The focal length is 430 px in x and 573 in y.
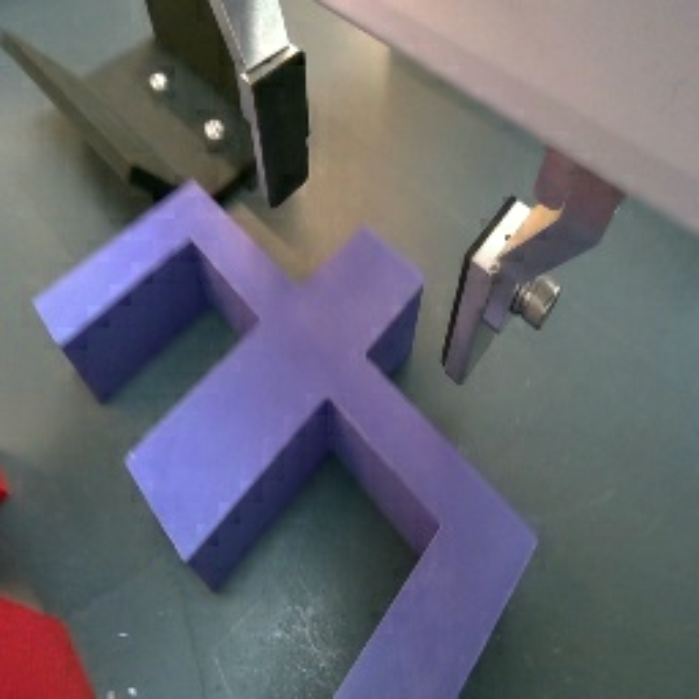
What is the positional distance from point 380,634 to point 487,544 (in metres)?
0.033

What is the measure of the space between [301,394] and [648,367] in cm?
14.1

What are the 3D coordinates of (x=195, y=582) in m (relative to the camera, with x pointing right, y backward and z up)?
(-0.047, -0.135, -0.056)

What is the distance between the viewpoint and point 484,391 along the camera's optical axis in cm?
16.5

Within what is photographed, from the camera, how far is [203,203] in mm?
167

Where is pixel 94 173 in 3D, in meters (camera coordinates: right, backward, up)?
(-0.130, -0.221, 0.069)

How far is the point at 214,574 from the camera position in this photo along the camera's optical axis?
0.127 meters

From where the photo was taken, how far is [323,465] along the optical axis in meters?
0.152

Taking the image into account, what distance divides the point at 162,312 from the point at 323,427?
0.075m

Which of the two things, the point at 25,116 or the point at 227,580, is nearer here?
the point at 227,580

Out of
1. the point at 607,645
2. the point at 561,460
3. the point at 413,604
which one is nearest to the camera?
the point at 413,604

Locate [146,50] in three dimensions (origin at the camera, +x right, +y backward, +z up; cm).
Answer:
(-12.1, -26.1, 13.9)

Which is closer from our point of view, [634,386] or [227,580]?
[227,580]

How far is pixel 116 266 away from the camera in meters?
0.153

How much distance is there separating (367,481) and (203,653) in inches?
2.47

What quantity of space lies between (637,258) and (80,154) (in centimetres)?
28.4

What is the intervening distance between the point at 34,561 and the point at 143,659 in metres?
0.047

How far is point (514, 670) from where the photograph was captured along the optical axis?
0.124 metres

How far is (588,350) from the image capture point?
0.173 meters

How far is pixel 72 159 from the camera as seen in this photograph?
226 millimetres

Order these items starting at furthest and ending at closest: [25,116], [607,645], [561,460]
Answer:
1. [25,116]
2. [561,460]
3. [607,645]

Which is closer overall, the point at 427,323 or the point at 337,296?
the point at 337,296

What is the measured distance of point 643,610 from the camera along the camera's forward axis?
0.430 ft
